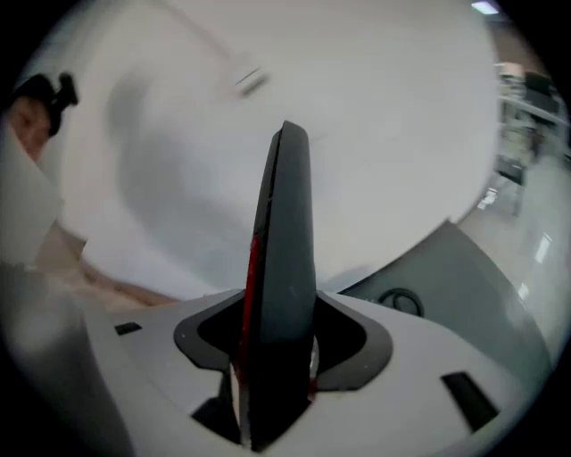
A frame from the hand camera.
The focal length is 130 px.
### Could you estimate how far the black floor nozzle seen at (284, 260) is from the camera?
About 10 centimeters

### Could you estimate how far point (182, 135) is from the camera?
About 30 centimeters

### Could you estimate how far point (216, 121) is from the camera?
About 29 centimeters

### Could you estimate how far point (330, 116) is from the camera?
About 30 centimeters

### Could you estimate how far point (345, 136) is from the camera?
About 33 centimeters

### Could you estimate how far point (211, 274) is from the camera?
About 63 centimeters

